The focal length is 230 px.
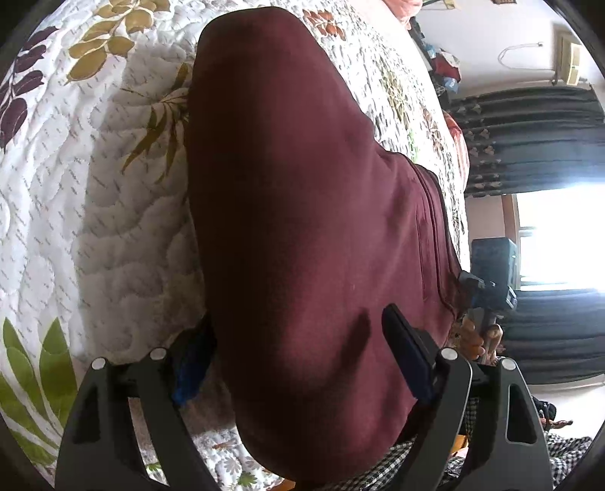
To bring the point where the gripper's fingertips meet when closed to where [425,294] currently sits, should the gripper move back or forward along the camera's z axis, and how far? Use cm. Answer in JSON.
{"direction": "forward", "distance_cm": 6.2}

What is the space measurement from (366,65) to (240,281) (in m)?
0.342

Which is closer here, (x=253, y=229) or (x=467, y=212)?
(x=253, y=229)

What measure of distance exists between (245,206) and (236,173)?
0.041ft

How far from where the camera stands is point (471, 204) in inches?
84.68

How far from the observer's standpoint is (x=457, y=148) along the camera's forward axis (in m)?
1.082

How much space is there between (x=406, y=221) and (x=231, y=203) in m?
0.138

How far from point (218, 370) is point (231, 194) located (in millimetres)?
88

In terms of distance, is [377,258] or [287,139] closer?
[287,139]

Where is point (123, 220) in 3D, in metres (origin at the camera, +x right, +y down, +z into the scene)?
(-0.078, -0.012, 0.077)

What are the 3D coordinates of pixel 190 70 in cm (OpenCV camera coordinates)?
(-6.5, -10.3, 9.2)

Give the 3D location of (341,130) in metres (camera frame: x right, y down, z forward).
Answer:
(0.018, -0.058, 0.103)

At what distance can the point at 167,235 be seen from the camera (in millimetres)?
93

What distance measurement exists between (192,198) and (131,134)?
0.048 metres

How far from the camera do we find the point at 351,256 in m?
0.110

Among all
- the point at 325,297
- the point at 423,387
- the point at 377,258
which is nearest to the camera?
the point at 423,387

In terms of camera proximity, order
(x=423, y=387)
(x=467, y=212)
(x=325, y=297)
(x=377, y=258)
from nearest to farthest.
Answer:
(x=423, y=387) < (x=325, y=297) < (x=377, y=258) < (x=467, y=212)

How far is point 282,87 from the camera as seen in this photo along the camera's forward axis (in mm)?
77

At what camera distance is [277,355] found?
80 millimetres

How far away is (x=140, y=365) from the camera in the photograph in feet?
0.202

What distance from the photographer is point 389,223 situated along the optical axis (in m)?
0.151

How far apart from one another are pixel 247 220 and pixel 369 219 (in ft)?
0.256

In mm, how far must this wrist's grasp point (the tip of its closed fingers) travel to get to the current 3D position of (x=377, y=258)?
53

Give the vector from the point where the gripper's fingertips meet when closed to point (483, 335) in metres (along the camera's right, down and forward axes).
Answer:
(0.275, 0.099, 0.126)

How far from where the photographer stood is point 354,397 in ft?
0.316

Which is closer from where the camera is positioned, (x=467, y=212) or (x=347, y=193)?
(x=347, y=193)

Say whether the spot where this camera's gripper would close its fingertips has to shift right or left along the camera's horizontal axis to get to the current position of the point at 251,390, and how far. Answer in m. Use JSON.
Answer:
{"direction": "left", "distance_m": 0.021}
